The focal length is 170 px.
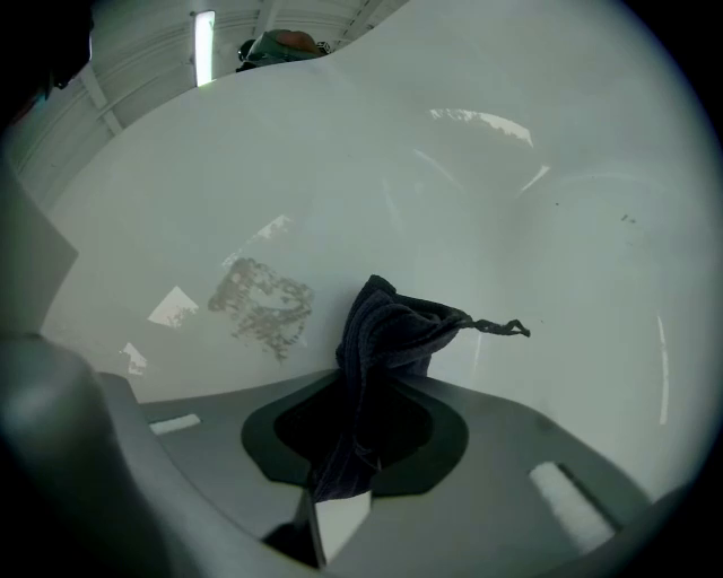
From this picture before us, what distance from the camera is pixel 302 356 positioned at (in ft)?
0.363

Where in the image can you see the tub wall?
(510, 202)

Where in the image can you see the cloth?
[384, 340]

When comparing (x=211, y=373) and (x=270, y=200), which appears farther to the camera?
(x=270, y=200)

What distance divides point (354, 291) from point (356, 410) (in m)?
0.083

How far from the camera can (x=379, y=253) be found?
0.146 metres

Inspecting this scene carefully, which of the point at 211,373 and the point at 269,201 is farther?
the point at 269,201

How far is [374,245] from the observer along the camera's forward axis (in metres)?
0.146

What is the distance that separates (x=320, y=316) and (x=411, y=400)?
81mm

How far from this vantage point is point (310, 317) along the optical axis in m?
0.118

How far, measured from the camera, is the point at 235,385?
0.089 metres

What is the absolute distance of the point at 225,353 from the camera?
90 mm

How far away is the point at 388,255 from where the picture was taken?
149mm

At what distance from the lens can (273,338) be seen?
0.106m

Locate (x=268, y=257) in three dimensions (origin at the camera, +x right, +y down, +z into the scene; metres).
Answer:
(-0.068, -0.021, 0.113)

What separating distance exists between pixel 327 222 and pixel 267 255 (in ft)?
0.176

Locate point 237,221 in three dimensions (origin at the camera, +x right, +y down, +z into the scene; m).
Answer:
(-0.093, -0.048, 0.107)

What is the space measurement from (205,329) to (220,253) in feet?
0.174
